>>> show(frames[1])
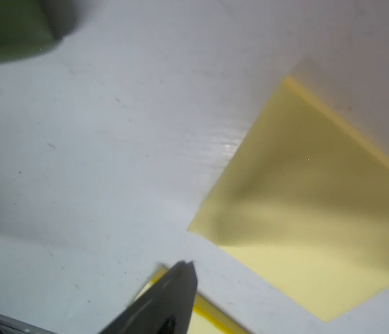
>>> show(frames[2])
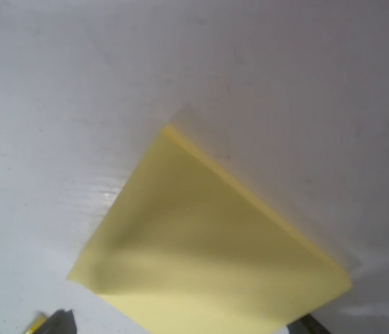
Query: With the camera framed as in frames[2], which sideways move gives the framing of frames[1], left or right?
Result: Left.
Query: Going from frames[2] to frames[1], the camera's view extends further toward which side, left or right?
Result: Left.
